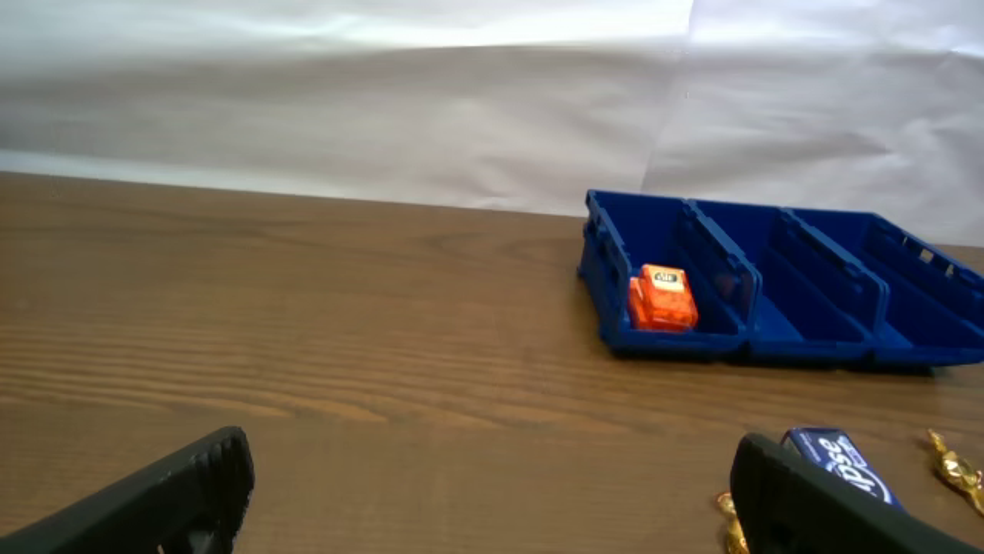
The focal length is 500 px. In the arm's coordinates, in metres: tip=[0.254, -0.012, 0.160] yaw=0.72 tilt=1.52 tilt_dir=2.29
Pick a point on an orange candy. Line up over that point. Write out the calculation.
Orange candy: pixel (663, 297)
Spot straight below the gripper: below the picture
Offset right in the picture ≈ 0.139 m
Offset up in the picture ≈ 0.276 m
Picture right, in the arm's axes = (cos(yaw), sin(yaw)) = (cos(0.72), sin(0.72)) = (0.752, 0.659)
Picture up, in the arm's axes = (-sin(yaw), cos(yaw)) = (-0.659, 0.752)
Move = offset right × picture right + offset up × picture up = 0.139 × (0.752, 0.659) + 0.276 × (-0.659, 0.752) = (-0.077, 0.299) m
Goal = tip + move = (0.254, -0.012) + (-0.077, 0.299) = (0.177, 0.287) m
Distance to move = √((-0.077)² + 0.299²) = 0.309 m
Lined up to begin with (within 0.02 m)? 0.309 ≥ 0.02, so no
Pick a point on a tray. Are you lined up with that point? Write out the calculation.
Tray: pixel (800, 314)
Spot straight below the gripper: below the picture
Offset right in the picture ≈ 0.280 m
Offset up in the picture ≈ 0.321 m
Picture right, in the arm's axes = (cos(yaw), sin(yaw)) = (cos(0.72), sin(0.72)) = (0.752, 0.659)
Picture up, in the arm's axes = (-sin(yaw), cos(yaw)) = (-0.659, 0.752)
Move = offset right × picture right + offset up × picture up = 0.280 × (0.752, 0.659) + 0.321 × (-0.659, 0.752) = (-0.001, 0.426) m
Goal = tip + move = (0.254, -0.012) + (-0.001, 0.426) = (0.253, 0.414) m
Distance to move = √((-0.001)² + 0.426²) = 0.426 m
Lined up (within 0.02 m)? 0.426 ≥ 0.02, so no
